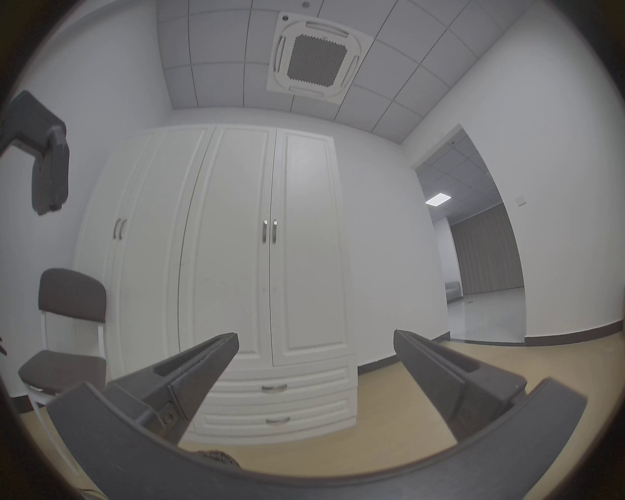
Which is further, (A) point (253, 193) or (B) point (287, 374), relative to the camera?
(A) point (253, 193)

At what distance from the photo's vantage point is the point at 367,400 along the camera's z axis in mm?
850

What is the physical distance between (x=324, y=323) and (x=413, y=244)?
1.52m

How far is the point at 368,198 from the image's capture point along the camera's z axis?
5.517ft

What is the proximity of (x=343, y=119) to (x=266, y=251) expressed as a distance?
2.23 m

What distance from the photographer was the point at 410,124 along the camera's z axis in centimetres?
190.8

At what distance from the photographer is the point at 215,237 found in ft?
2.25

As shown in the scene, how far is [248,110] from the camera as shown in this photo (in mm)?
1623

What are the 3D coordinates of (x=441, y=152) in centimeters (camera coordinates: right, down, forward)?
(231.8, -176.4, 229.6)

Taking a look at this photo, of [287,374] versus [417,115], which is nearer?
[287,374]

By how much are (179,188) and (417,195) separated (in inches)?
98.79

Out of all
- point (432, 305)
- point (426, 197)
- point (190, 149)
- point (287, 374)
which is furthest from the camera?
point (426, 197)

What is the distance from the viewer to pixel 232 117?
153.3cm

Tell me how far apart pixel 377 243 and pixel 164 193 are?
1656mm

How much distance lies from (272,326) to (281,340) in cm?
7.1

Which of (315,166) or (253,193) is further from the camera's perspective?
(315,166)

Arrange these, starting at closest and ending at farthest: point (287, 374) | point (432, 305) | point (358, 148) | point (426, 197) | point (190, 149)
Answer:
point (287, 374), point (190, 149), point (432, 305), point (358, 148), point (426, 197)

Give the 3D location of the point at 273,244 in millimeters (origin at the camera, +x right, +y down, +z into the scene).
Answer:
(-176, -25, 754)

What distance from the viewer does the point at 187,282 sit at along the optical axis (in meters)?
0.61

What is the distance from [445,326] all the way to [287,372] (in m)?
2.02

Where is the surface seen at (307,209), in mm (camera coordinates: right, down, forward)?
(-25, -211, 847)

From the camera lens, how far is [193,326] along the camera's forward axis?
569 mm

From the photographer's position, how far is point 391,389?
3.040 ft
